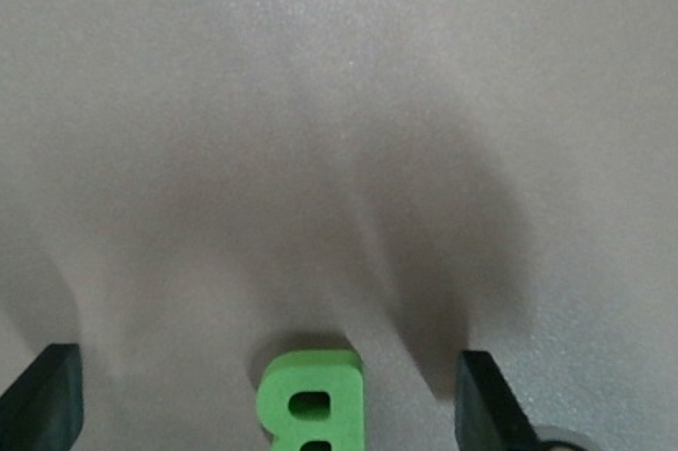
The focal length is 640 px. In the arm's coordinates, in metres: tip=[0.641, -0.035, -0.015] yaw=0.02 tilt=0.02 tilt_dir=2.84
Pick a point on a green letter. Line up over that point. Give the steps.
Green letter: at (311, 391)
Spot straight below the gripper: (270, 380)
Gap right in the picture ≈ 0.011 m
Gap up in the picture ≈ 0.004 m
Picture right, in the arm's axes = (cos(yaw), sin(yaw)) = (cos(0.02), sin(0.02)) = (1.000, 0.020)
Picture up, in the arm's axes = (-sin(yaw), cos(yaw)) = (-0.020, 1.000)
Move = gap right × picture right + gap up × picture up = 0.011 × (1.000, 0.020) + 0.004 × (-0.020, 1.000) = (0.011, 0.004) m
Goal = tip + move = (0.641, -0.035) + (0.011, 0.004) = (0.652, -0.031) m
Length of the move = √(0.011² + 0.004²) = 0.012 m
Lined up before moving (within 0.02 m)? 0.012 < 0.02, so yes
